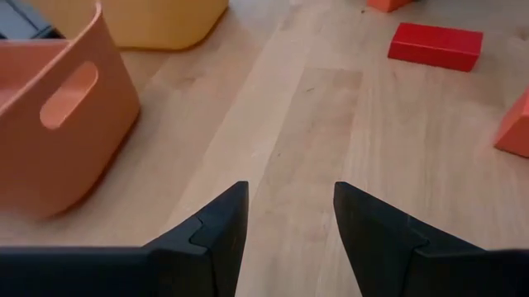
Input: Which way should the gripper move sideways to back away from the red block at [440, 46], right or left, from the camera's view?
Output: left
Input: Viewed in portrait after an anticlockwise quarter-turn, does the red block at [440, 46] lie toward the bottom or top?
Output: top
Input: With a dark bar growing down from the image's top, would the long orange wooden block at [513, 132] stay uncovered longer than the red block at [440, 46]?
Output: yes
